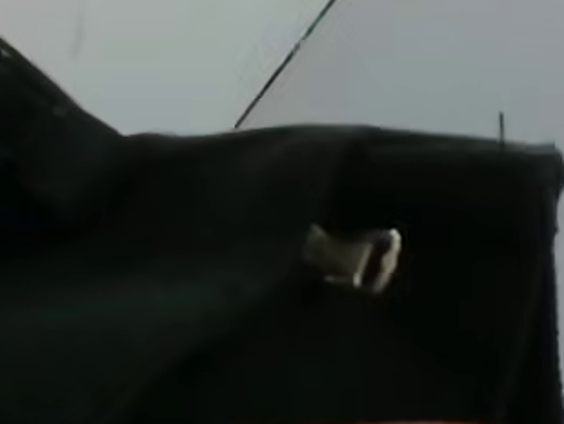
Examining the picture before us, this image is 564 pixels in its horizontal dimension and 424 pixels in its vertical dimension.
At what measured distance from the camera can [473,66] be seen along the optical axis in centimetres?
87.6

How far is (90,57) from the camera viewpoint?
885mm

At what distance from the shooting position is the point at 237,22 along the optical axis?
3.173 feet

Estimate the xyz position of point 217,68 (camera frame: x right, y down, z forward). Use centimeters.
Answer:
(-5.7, -12.7, 96.8)

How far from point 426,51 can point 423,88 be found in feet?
0.13

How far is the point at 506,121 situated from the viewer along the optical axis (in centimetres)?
82.6

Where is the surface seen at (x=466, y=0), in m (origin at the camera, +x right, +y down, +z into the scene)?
(0.155, -0.178, 0.920)

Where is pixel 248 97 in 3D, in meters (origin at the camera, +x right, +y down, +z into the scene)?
(-0.031, -0.104, 1.000)

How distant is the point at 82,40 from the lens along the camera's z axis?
87.7 cm

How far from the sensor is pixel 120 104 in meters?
0.92

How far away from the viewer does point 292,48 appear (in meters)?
1.02

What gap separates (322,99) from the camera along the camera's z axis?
0.96 meters

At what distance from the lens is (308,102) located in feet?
3.16
